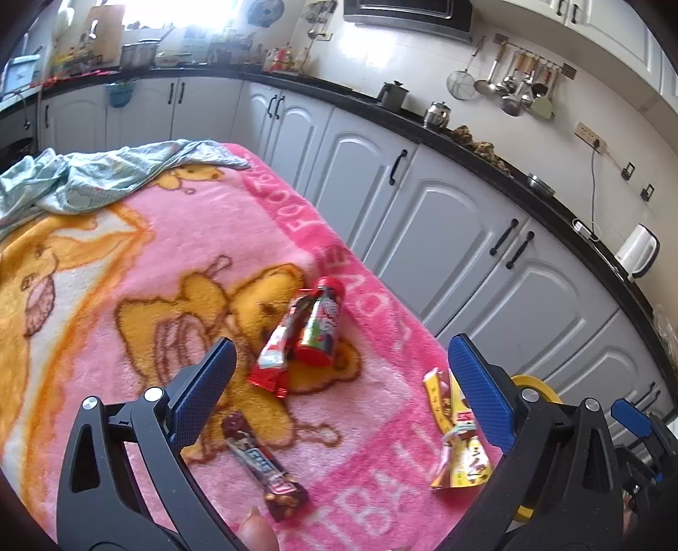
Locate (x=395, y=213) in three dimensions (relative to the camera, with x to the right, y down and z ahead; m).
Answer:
(0.189, -0.187, 0.847)

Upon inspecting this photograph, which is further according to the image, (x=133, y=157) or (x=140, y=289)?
(x=133, y=157)

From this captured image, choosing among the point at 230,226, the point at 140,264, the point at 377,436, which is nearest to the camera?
the point at 377,436

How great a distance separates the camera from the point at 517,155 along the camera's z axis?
2.964 feet

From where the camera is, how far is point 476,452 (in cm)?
15.3

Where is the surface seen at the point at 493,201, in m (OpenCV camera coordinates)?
(0.423, -0.188, 0.611)

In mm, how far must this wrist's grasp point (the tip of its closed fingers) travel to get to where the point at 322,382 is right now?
99

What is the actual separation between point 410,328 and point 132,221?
0.377 metres

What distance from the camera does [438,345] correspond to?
10.81 inches

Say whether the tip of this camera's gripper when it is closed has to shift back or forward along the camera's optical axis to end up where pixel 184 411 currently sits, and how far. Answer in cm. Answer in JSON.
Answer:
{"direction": "back", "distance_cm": 7.2}

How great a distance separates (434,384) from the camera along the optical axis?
22.2 centimetres

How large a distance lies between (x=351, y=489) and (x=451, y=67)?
5.082 ft

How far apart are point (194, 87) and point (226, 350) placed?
63.41 inches

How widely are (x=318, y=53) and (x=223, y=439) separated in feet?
7.085

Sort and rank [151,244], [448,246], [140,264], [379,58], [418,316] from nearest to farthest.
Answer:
[140,264]
[151,244]
[448,246]
[418,316]
[379,58]

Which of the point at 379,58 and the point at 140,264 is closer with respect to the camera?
the point at 140,264

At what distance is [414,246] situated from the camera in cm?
83.3

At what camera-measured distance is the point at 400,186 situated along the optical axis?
2.630 feet

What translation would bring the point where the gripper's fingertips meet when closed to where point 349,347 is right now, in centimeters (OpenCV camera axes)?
(1.1, 4.1, 11.6)

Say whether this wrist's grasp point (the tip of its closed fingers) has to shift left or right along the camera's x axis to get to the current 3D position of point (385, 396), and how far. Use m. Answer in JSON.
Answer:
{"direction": "right", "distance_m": 0.042}

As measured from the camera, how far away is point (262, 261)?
292 millimetres

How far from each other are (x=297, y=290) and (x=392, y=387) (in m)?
0.134

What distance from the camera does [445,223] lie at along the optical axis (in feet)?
2.407

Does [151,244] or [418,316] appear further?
[418,316]

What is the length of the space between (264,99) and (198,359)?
1.406m

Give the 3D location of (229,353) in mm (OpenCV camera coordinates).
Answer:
(-43, 33, 93)

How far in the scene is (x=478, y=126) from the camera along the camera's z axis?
98.6 cm
